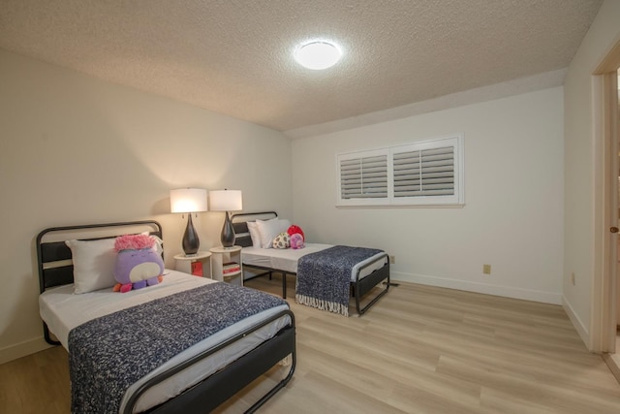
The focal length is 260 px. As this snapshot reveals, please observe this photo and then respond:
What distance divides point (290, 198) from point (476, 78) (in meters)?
3.32

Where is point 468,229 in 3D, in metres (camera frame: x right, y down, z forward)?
(2.06, 0.29, 3.31)

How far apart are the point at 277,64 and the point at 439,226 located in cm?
285

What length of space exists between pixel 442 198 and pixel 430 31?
2121 millimetres

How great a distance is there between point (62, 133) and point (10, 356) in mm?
1929

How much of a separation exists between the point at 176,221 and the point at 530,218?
4.24m

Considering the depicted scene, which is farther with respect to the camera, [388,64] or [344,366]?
[388,64]

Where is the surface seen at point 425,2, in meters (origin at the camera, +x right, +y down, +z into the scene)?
(0.76, -1.33, 1.67)

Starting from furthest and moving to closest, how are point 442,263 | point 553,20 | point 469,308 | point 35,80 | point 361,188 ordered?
point 361,188, point 442,263, point 469,308, point 35,80, point 553,20

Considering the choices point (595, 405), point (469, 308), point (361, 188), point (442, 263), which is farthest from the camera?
point (361, 188)

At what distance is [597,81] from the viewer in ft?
6.20

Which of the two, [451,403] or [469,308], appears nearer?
[451,403]

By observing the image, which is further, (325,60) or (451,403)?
(325,60)

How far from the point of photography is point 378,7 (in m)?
1.70

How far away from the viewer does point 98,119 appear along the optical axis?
2.59m

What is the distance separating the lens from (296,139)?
4.88 meters

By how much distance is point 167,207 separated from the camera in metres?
3.14

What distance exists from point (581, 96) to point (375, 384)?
288cm

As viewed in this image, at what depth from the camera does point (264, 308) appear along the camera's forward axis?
1721 millimetres

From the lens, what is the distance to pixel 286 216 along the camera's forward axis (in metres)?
4.83

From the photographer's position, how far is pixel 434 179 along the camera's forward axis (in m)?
3.50

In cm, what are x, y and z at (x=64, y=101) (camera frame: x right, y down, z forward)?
(-229, -98, 238)

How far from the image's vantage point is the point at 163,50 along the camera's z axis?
7.07 ft
